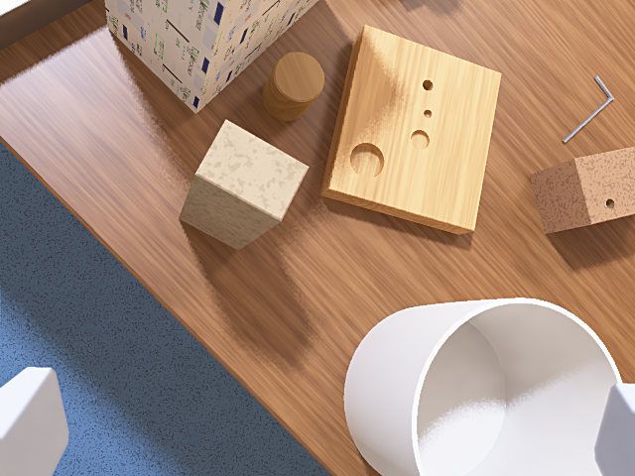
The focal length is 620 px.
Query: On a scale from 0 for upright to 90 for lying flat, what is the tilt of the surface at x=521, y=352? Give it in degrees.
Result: ~2 deg
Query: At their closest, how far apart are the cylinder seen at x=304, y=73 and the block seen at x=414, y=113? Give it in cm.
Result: ~2 cm
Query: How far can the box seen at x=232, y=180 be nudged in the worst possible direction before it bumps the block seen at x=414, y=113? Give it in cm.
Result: ~4 cm
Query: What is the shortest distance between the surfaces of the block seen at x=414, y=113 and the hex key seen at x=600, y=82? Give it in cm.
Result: ~7 cm
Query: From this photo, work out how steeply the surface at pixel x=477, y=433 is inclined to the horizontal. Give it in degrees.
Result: ~0 deg
